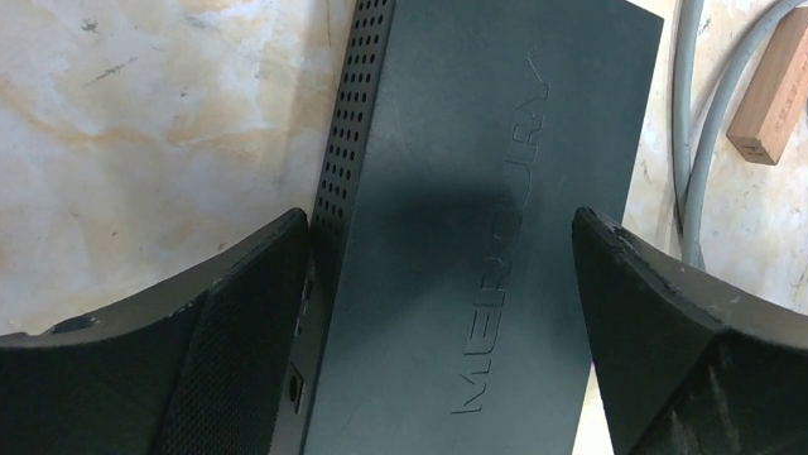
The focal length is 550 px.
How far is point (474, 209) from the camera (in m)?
0.15
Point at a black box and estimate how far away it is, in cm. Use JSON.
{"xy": [496, 82], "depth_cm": 14.8}
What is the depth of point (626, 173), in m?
0.18
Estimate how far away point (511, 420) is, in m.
0.17
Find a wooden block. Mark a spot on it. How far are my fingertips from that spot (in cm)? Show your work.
Where the fingertips would meet: at (440, 223), depth ≈ 14.9 cm
Wooden block: at (801, 41), depth ≈ 25.2 cm
Forward = object depth - fingertip depth = 25.2 - 14.9 = 10.3 cm
Right of the fingertips ≈ 16.8 cm
Down from the fingertips ≈ -7.1 cm
Distance = sqrt(forward^2 + right^2 + down^2) = sqrt(10.3^2 + 16.8^2 + (-7.1)^2) = 20.9 cm
